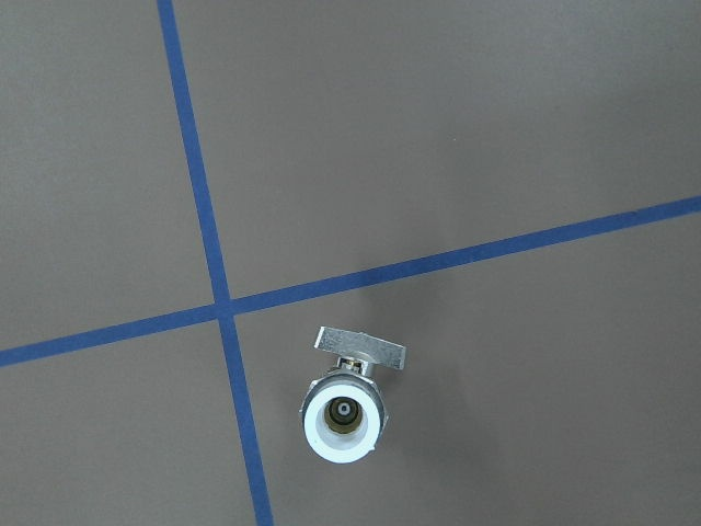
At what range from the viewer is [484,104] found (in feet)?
1.11

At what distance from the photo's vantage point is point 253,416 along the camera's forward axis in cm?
32.1

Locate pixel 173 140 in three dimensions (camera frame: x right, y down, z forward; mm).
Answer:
(-117, -82, 336)

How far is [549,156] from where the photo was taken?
0.34 metres

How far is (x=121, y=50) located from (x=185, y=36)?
44 mm

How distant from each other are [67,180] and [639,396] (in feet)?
1.29

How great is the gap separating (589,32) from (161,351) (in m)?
0.35

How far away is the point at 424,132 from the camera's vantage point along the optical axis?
0.34m

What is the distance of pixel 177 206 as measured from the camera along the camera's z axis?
13.06 inches

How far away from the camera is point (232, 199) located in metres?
0.33

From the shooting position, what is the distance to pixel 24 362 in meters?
0.32

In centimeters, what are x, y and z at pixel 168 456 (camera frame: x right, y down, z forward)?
(-11.4, 12.0, 31.8)

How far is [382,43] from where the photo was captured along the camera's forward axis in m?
0.34

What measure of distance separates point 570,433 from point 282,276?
0.681 ft

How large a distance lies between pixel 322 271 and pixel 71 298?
0.16m

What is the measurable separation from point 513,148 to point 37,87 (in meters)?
0.32

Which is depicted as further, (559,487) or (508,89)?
(508,89)

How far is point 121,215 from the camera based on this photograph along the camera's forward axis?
33.1cm

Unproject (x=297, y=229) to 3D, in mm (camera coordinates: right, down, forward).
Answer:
(-35, -23, 331)
